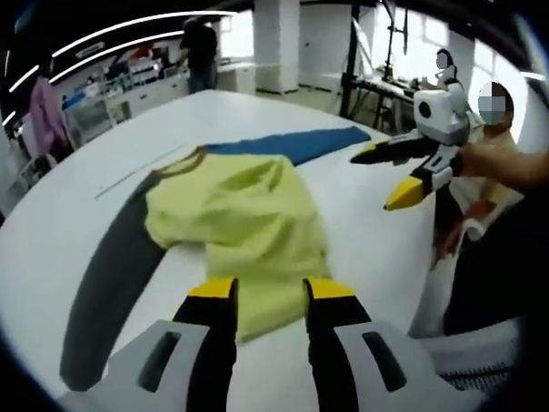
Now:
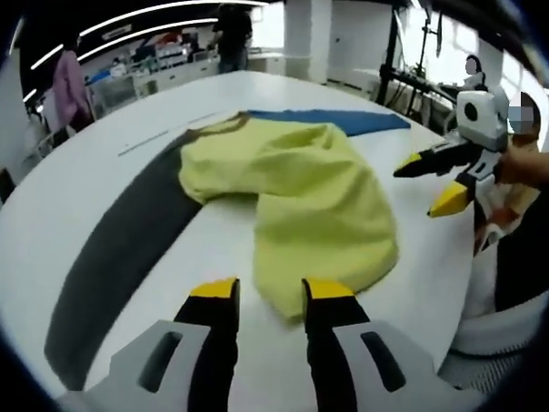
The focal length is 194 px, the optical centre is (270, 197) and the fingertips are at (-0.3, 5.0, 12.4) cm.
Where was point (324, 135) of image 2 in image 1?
[272, 170]
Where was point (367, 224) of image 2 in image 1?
[296, 265]
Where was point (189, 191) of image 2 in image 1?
[155, 237]
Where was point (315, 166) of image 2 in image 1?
[253, 214]
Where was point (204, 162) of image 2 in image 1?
[165, 208]
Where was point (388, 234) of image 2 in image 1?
[315, 271]
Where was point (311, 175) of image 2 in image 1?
[251, 221]
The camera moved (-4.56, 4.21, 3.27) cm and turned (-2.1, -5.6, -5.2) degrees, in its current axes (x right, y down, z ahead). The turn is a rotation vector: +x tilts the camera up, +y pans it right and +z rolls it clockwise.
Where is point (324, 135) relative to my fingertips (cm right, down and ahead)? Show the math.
Match in image 1: (272, 170)
Lens distortion: too large to triangulate
Estimated depth ≈ 29.6 cm
Right of the camera ≈ 8.9 cm
Down from the camera ≈ -10.2 cm
Offset = (right, down, depth) - fingertips = (8.9, -10.2, 29.6) - (-0.3, 5.0, 12.4) = (9.2, -15.2, 17.2) cm
Is that point where the fingertips would close? no
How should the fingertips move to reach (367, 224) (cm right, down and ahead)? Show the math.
Match in image 1: (296, 265)
Lens distortion: too large to triangulate
Estimated depth ≈ 15.2 cm
Right of the camera ≈ 8.5 cm
Down from the camera ≈ 2.3 cm
Offset = (right, down, depth) - fingertips = (8.5, 2.3, 15.2) - (-0.3, 5.0, 12.4) = (8.8, -2.7, 2.8) cm
Is that point where the fingertips would close? no
